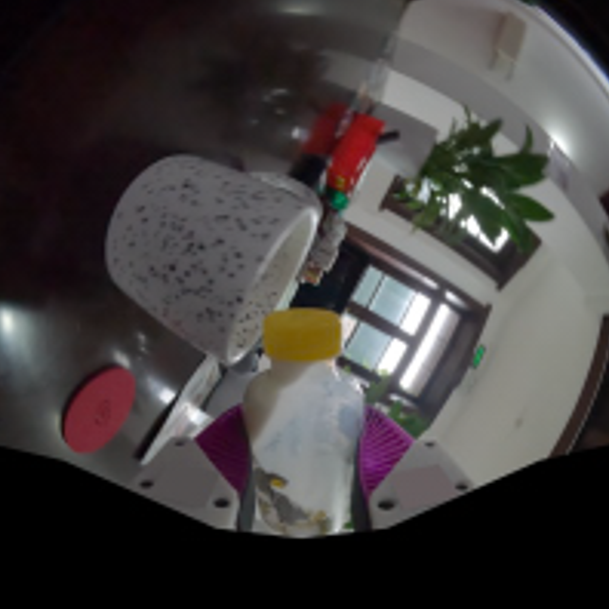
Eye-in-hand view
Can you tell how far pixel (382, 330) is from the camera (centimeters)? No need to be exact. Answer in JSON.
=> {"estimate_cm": 319}
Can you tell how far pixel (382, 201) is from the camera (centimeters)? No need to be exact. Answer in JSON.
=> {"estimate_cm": 274}
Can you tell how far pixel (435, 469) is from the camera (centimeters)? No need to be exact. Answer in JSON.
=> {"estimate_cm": 8}
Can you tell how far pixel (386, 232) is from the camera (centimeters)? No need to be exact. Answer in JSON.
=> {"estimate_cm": 285}
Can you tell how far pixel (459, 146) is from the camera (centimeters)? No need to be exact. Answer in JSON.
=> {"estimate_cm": 41}
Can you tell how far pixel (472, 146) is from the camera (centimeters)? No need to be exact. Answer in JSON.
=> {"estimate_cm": 39}
